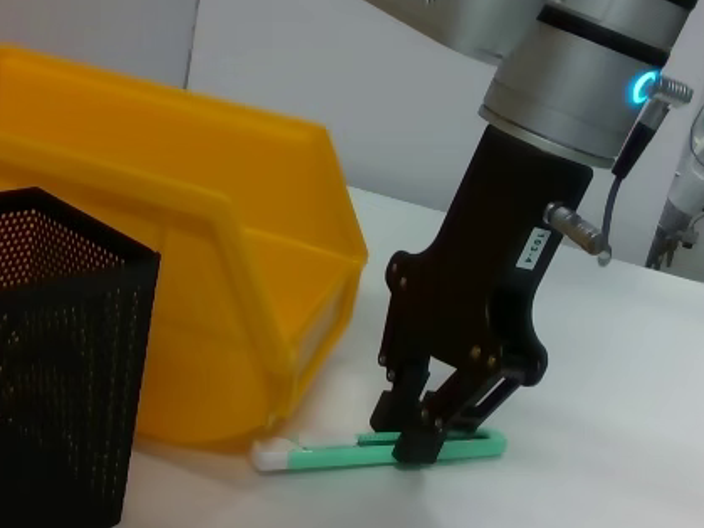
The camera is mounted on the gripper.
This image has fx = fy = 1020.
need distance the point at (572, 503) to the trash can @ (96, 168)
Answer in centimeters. 25.1 cm.
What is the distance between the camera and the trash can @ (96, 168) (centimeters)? 38.2 cm.
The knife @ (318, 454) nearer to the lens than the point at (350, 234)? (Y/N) Y.
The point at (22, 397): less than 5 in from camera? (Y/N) N.
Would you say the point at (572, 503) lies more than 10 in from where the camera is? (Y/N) Y.
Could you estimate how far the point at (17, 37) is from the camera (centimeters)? 59.9 cm.
